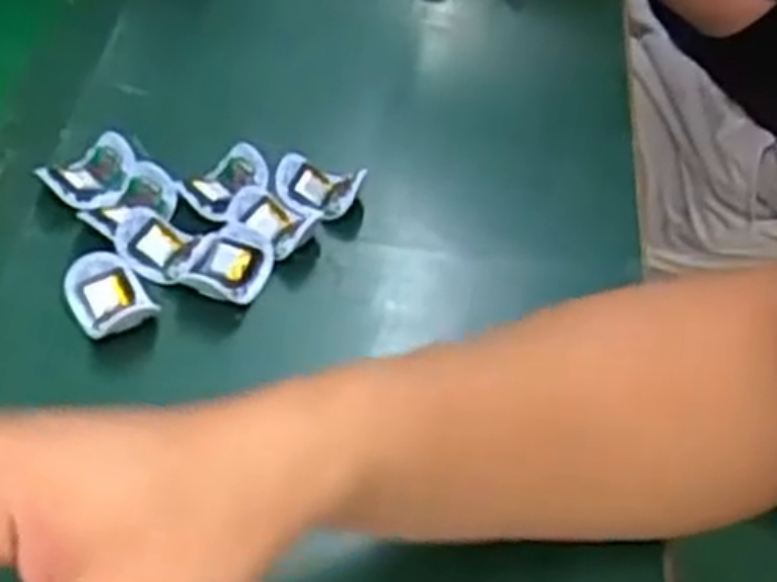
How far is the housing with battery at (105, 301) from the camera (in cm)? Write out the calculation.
Endpoints: (77, 258), (130, 331)
Physical size ≈ 4.0 cm
Size in pixels = √((130 - 77)² + (331 - 258)²) = 90 px
Focal length ≈ 1090 px
Depth = focal length · physical size / size in pixels = 1090 · 4.0 / 90 = 48.4 cm
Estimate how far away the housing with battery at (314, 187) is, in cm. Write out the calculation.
Endpoints: (273, 177), (358, 198)
Physical size ≈ 4.3 cm
Size in pixels = √((358 - 273)² + (198 - 177)²) = 88 px
Depth = focal length · physical size / size in pixels = 1090 · 4.3 / 88 = 53.3 cm
